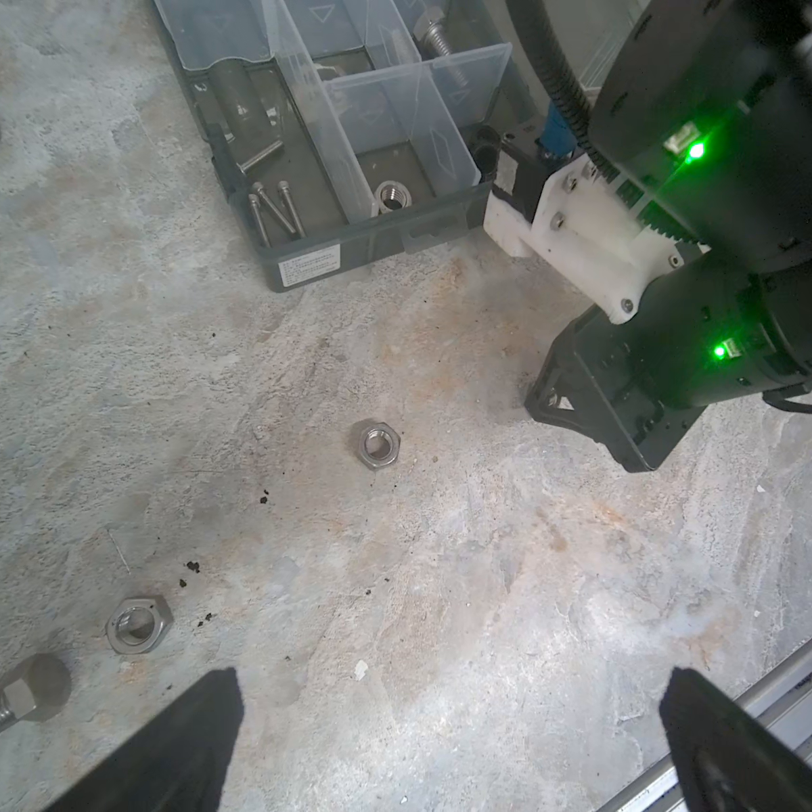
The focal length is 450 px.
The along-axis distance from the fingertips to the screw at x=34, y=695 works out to 3 in.
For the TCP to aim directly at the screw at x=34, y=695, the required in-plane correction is 7 in to the left and 4 in down.
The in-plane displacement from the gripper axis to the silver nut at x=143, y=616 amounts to 6 in to the left and 4 in down.
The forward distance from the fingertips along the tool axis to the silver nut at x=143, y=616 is 4 in.
